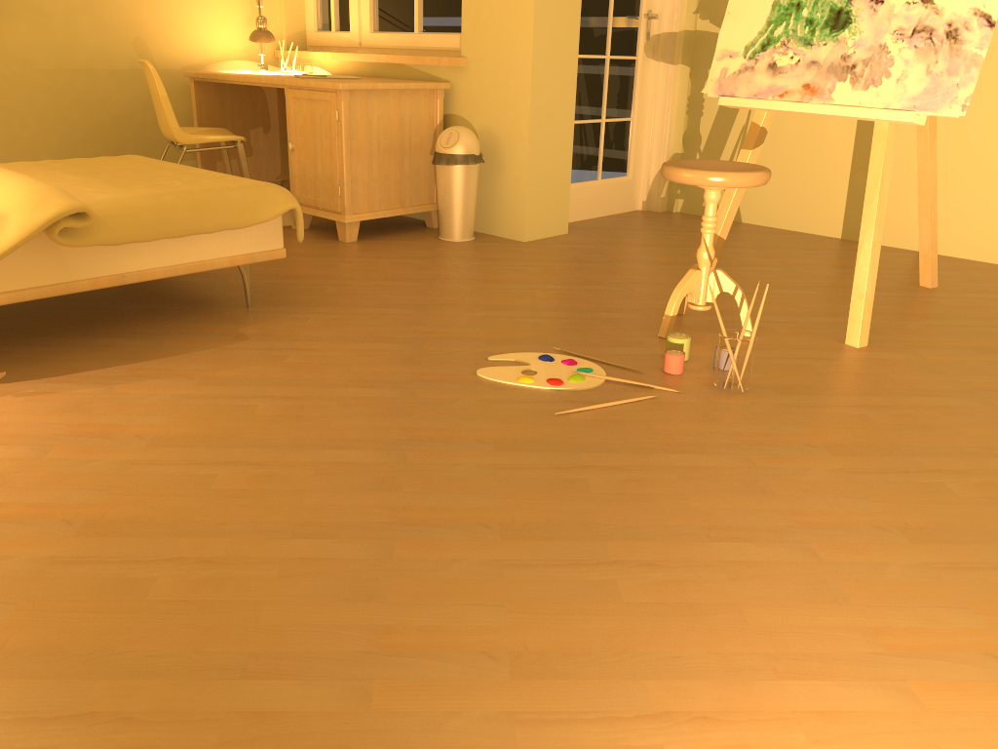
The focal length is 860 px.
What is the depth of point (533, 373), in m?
2.52
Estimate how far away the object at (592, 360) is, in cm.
262.5
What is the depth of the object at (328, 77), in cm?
434.7
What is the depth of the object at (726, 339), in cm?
242.7
